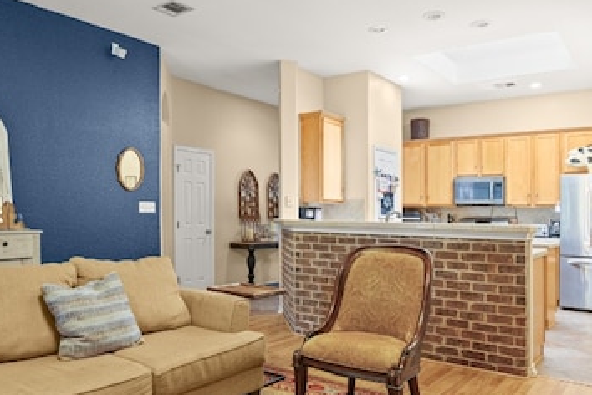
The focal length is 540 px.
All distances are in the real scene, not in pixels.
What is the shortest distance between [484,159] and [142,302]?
5589 mm

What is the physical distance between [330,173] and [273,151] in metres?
2.43

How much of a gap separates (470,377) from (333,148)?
10.1 ft

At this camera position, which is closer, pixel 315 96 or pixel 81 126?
pixel 81 126

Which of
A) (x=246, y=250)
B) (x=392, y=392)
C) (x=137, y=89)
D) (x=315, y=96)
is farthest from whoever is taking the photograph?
(x=246, y=250)

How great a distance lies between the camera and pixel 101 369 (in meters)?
2.32

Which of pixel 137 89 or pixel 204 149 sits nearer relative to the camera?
pixel 137 89

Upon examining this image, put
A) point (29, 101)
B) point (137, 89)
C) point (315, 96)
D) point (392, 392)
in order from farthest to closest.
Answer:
point (315, 96) → point (137, 89) → point (29, 101) → point (392, 392)

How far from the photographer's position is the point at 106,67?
4865mm

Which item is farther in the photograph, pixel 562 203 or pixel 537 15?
pixel 562 203

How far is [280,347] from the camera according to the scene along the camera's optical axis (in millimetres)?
4383

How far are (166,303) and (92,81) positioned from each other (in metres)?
2.58

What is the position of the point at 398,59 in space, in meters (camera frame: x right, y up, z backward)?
(1.07, 1.45, -5.66)

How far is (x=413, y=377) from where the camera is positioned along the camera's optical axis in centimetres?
276

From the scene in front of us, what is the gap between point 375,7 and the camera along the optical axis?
430 cm

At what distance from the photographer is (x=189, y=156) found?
270 inches

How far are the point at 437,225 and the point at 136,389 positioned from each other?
8.33 feet

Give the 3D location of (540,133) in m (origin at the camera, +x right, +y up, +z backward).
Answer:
(3.11, 0.82, -6.91)

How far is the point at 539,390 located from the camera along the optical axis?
3.39m

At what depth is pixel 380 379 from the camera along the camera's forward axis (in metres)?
2.53

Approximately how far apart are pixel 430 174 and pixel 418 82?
1592mm

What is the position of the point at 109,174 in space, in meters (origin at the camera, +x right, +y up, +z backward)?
(-1.71, 0.21, -4.87)

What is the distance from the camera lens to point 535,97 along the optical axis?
7175mm
